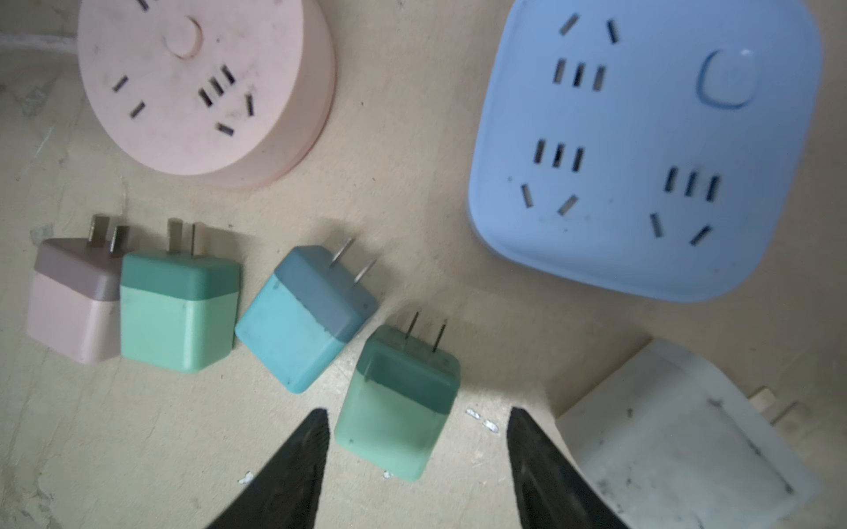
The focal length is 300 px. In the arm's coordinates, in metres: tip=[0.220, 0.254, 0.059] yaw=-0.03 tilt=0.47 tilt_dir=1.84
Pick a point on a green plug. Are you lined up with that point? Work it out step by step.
Green plug: at (407, 375)
Spot straight below the gripper: (423, 399)
Offset right in the image ≈ -0.006 m
Offset up in the image ≈ 0.009 m
Image right, in the arm's axes = (cos(yaw), sin(yaw)) = (cos(-0.03), sin(-0.03)) = (1.000, -0.030)
Image up, in the arm's axes = (-sin(yaw), cos(yaw)) = (0.030, 1.000)
Move = offset right × image right + offset up × image up = -0.006 × (1.000, -0.030) + 0.009 × (0.030, 1.000) = (-0.006, 0.009) m
New position = tip + move = (0.220, 0.254) + (-0.006, 0.009) = (0.214, 0.263) m
Distance to move = √((-0.006)² + 0.009²) = 0.011 m
Lined up (within 0.02 m)? 0.011 < 0.02, so yes
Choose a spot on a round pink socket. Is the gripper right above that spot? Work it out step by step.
Round pink socket: at (210, 80)
Spot straight below the gripper: (423, 399)
Offset right in the image ≈ -0.083 m
Offset up in the image ≈ 0.117 m
Image right, in the arm's axes = (cos(yaw), sin(yaw)) = (cos(-0.03), sin(-0.03)) = (1.000, -0.030)
Image up, in the arm's axes = (-sin(yaw), cos(yaw)) = (0.030, 1.000)
Move = offset right × image right + offset up × image up = -0.083 × (1.000, -0.030) + 0.117 × (0.030, 1.000) = (-0.079, 0.119) m
New position = tip + move = (0.220, 0.254) + (-0.079, 0.119) = (0.141, 0.373) m
Distance to move = √((-0.079)² + 0.119²) = 0.143 m
Lined up (within 0.02 m)? 0.143 ≥ 0.02, so no
